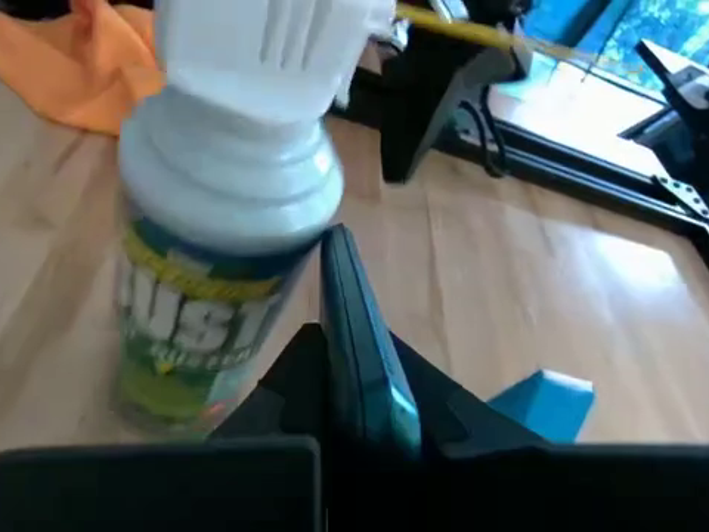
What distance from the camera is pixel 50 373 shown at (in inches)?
8.82

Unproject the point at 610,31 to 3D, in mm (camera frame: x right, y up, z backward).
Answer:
(1659, 1527, -3262)

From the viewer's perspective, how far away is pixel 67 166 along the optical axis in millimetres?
305

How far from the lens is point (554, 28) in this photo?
336.1 cm

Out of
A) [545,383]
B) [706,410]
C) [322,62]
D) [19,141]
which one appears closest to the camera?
[322,62]

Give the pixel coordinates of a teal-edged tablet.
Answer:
[356,348]

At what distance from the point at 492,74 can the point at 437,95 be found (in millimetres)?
34

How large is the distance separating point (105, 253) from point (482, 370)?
261mm

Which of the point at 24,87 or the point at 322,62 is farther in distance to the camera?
the point at 24,87

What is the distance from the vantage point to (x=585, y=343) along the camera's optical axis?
1.335 feet

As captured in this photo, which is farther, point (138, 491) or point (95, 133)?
point (95, 133)

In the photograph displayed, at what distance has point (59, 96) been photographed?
325 mm

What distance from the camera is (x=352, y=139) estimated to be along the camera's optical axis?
1.490ft

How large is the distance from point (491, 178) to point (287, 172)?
1.397 ft

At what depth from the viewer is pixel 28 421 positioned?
0.207m

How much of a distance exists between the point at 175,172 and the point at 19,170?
0.248 metres

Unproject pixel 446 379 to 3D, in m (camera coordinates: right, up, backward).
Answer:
(0.015, -0.019, -0.081)

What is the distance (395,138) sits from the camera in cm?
21.1

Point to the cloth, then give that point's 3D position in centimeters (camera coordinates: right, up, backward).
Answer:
(73, 67), at (-20.9, 14.8, -33.3)
